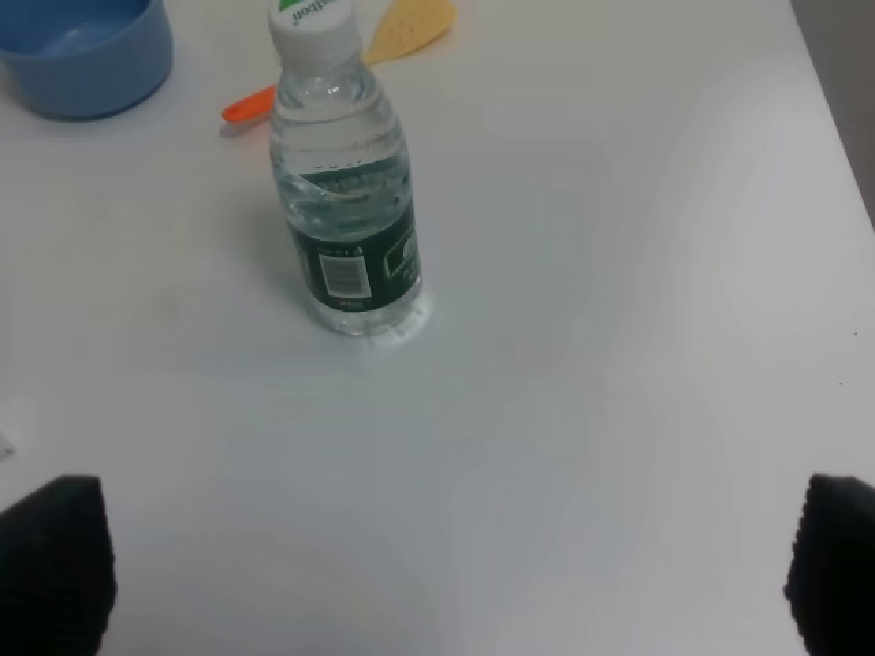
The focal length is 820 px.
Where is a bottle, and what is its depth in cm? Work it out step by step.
Pixel: (338, 149)
Opposite edges: (274, 173), (407, 158)
Span in pixels = sqrt((407 - 274)**2 + (173 - 158)**2) = 134 px
Actual span ~ 5.7 cm
Depth = focal length * actual span / span in pixels = 820 * 5.7 / 134 = 34.9 cm
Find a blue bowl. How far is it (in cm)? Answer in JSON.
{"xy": [84, 58], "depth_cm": 48.8}
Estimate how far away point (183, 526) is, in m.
0.379
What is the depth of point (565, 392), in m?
0.409
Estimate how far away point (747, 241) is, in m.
0.458
